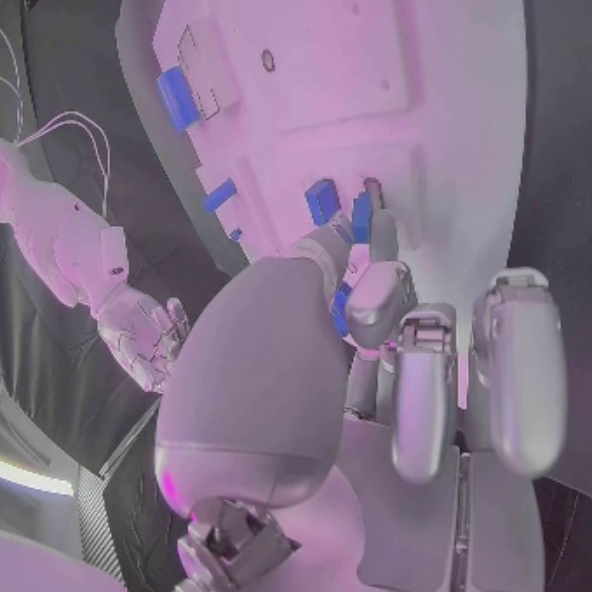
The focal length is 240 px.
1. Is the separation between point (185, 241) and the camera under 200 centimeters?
Yep.
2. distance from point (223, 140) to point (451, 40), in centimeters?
24.0 centimeters.
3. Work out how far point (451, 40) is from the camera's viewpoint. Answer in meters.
0.056 meters.
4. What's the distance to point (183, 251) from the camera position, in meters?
1.178 meters.
